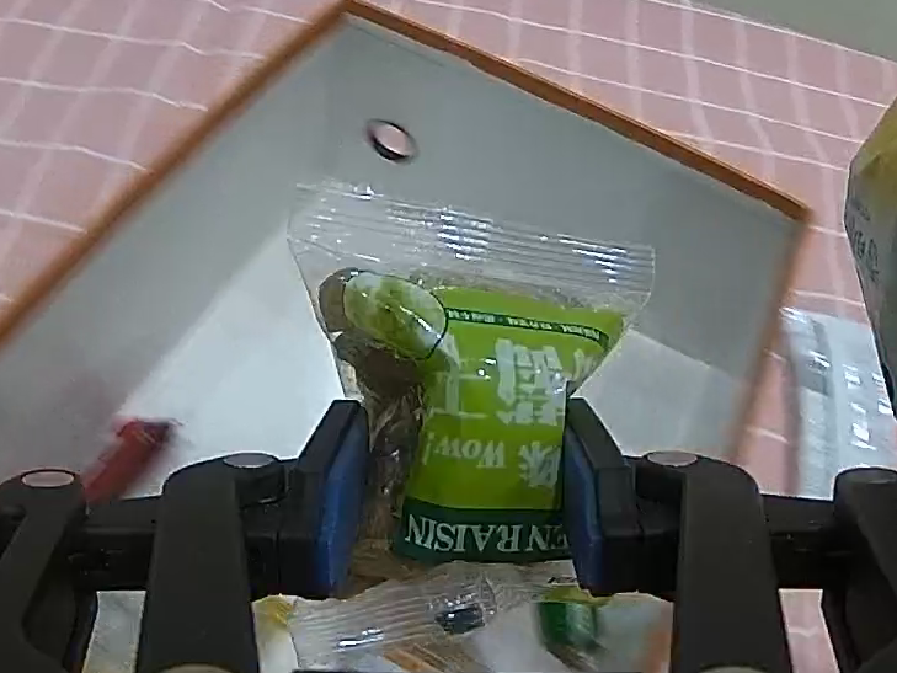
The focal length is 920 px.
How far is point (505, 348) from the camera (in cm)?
13.6
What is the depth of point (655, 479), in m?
0.105
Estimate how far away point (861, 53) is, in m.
0.613
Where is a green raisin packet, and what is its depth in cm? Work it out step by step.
Pixel: (466, 329)
Endpoints: (403, 574), (478, 217)
Span in the image = √((478 − 403)² + (574 − 217)²) = 365 px
Real span ≈ 5.9 cm
Depth = focal length × real span ÷ span in the image = 920 × 5.9 ÷ 365 = 14.9 cm
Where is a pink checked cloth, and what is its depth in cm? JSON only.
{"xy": [16, 39], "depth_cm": 48.1}
